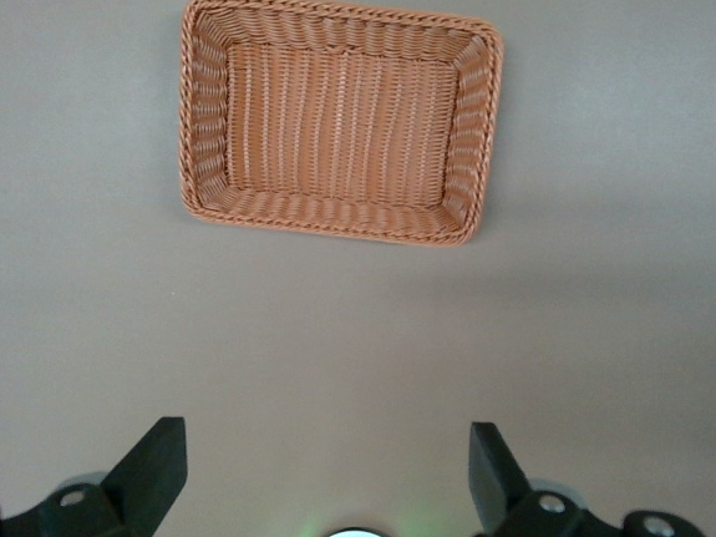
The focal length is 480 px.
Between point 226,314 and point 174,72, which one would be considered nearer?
point 174,72

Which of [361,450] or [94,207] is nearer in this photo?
[94,207]

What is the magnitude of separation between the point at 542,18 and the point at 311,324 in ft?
1.529

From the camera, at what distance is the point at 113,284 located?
2.088 ft

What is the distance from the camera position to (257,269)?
628 mm

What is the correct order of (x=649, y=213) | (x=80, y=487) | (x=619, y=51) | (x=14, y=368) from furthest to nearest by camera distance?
(x=14, y=368) > (x=649, y=213) > (x=619, y=51) > (x=80, y=487)

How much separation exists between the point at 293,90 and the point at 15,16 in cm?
33.6

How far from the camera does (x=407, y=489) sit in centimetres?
69.7

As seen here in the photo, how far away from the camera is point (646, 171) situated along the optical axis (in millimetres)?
591

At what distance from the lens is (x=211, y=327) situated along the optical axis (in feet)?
2.125

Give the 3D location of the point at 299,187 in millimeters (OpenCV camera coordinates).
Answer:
(-73, -101, 603)

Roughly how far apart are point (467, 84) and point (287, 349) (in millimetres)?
404

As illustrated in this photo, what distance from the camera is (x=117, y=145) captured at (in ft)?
1.952

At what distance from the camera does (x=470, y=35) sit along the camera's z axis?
1.677ft

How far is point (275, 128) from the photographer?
1.922 ft

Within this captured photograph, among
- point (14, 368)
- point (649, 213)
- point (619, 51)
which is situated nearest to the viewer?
point (619, 51)

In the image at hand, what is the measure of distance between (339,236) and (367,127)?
0.455 feet

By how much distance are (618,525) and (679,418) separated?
0.187 metres

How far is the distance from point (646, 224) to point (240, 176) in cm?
51.5

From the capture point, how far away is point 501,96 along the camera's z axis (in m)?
0.574

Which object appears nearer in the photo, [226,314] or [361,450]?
[226,314]

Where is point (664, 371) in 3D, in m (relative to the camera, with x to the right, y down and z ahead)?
(0.416, 0.140, 0.650)

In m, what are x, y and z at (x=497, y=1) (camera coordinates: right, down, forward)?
(0.161, -0.308, 0.551)
